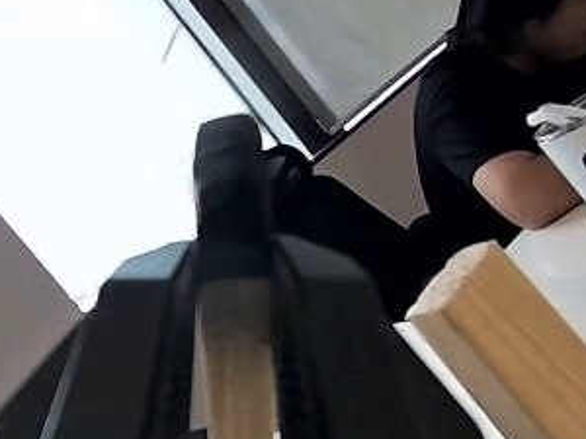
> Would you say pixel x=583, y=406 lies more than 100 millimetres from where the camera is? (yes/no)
Yes
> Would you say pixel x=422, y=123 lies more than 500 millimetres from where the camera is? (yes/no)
Yes
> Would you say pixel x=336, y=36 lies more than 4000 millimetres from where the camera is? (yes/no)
No
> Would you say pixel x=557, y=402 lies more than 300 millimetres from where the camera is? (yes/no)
No
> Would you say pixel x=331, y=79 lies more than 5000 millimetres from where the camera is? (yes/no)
No
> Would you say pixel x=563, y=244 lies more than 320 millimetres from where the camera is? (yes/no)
Yes
